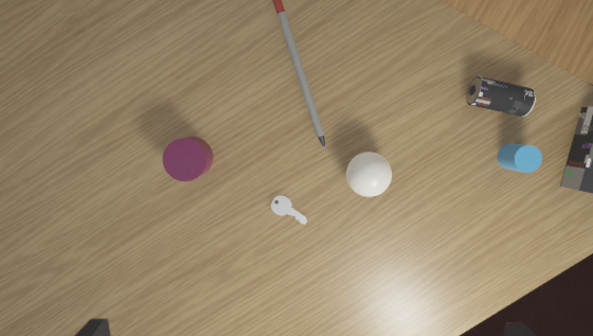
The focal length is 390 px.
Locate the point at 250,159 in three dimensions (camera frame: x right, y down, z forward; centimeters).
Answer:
(-4.3, -0.8, 36.5)

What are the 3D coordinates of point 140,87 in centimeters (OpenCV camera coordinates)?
(-14.4, -7.4, 35.5)

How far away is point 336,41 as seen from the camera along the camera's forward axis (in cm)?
35.4

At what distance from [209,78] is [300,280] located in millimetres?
209

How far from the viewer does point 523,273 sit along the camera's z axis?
0.382 m

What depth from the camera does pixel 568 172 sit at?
1.198ft

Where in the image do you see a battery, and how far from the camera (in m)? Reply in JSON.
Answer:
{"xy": [501, 96], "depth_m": 0.337}

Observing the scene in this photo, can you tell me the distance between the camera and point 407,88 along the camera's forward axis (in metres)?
0.360

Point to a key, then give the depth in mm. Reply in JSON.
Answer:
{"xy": [286, 208], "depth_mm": 368}

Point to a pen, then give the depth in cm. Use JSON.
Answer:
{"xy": [299, 69], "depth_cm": 34.9}

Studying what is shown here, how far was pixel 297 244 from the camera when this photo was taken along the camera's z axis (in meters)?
0.375

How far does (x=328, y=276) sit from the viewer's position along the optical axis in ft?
1.242

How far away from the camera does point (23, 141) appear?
1.178 feet

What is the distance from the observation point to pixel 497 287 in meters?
0.383

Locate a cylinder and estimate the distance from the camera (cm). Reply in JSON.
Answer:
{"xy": [187, 158], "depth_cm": 33.3}

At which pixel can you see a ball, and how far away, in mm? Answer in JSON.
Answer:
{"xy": [369, 174], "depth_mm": 328}
